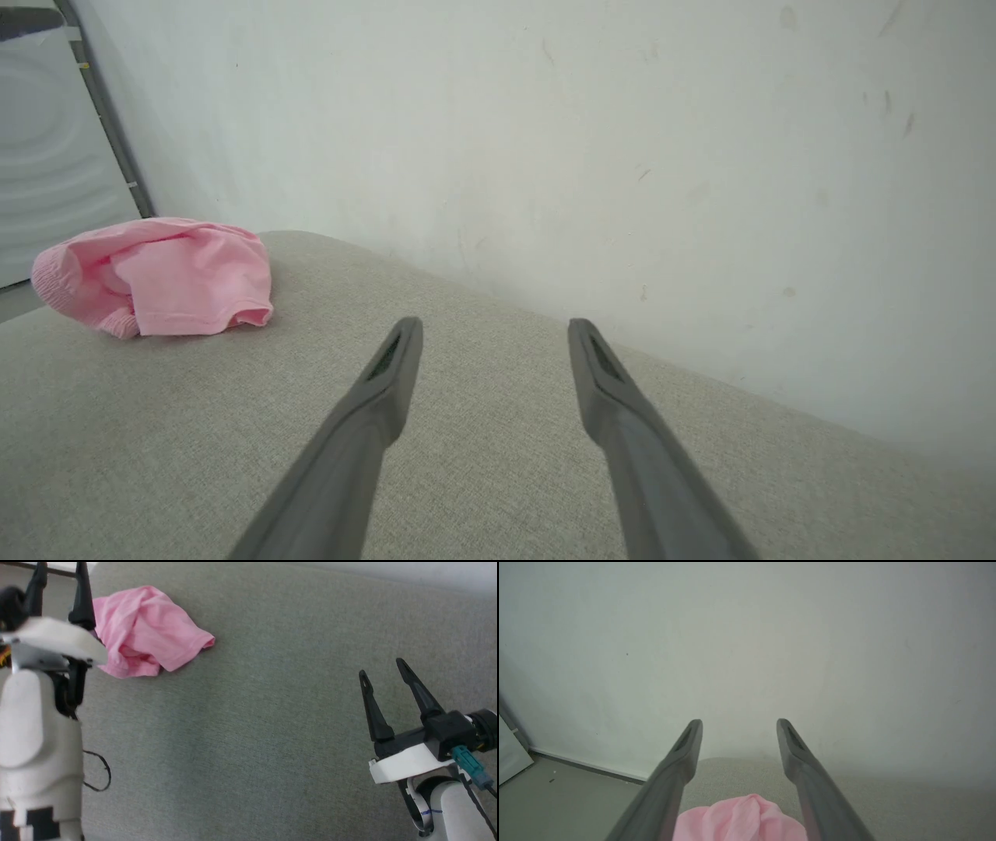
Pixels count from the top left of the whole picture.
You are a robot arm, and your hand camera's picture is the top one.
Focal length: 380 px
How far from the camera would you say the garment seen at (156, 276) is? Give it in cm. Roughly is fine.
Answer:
31cm.
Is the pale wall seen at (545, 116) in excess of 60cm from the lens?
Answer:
Nope.
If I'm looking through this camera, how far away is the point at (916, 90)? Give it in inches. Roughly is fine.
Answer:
10in.
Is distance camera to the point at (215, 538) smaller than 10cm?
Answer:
Nope.
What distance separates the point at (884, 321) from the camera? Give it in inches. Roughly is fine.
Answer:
12in.
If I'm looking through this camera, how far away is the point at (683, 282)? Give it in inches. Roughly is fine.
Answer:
16in.
